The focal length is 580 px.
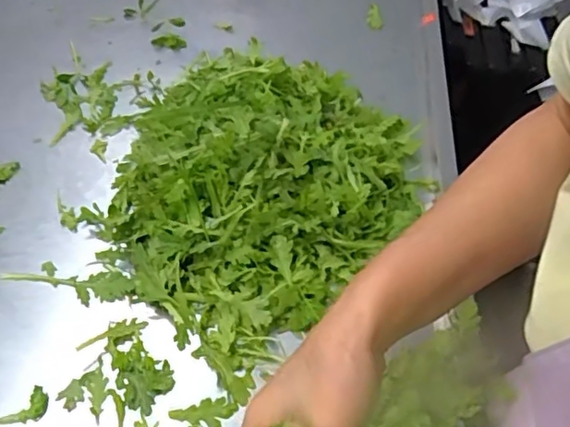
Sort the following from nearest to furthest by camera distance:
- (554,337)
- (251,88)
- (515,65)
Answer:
(554,337), (251,88), (515,65)

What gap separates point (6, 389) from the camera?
1.419 ft

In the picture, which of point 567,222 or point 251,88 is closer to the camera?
point 567,222

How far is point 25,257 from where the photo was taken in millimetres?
511

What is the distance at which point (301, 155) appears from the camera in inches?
21.34

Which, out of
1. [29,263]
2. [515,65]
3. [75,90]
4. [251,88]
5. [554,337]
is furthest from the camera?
[515,65]

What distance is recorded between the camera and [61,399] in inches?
16.96

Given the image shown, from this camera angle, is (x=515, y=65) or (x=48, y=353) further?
(x=515, y=65)

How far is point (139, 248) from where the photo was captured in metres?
0.52

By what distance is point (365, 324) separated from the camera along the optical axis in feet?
1.10

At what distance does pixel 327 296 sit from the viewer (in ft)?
1.66

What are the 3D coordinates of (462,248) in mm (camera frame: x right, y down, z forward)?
(105, 21, 366)

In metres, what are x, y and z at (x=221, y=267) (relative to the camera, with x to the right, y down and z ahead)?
(-0.057, 0.048, 0.502)

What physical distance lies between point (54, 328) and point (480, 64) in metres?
0.97

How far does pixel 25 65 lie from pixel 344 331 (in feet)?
1.91

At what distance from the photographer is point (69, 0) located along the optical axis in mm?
802

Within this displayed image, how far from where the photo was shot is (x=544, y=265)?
0.997 feet

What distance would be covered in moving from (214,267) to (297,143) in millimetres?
140

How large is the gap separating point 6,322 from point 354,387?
31.4cm

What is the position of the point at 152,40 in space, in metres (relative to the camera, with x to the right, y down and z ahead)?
(-0.172, -0.224, 0.737)

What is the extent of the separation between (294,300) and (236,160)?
135mm

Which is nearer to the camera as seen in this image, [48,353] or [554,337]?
[554,337]

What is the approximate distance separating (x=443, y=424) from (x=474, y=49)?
1.01 meters
